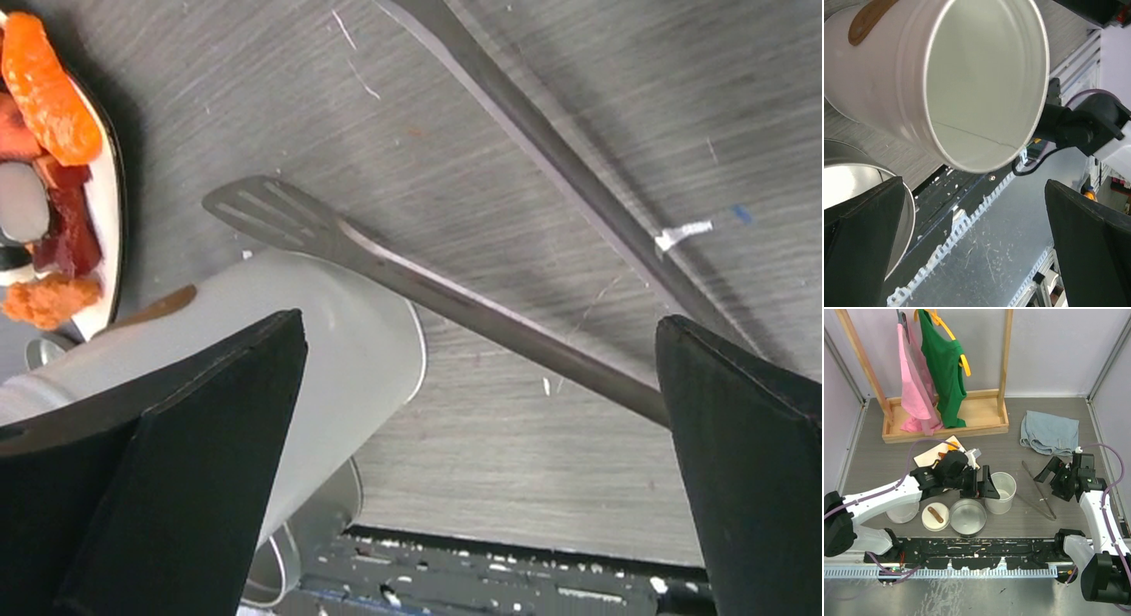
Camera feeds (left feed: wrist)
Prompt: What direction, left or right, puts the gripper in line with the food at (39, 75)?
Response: Looks like left.

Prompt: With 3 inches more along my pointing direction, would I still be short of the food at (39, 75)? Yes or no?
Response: yes

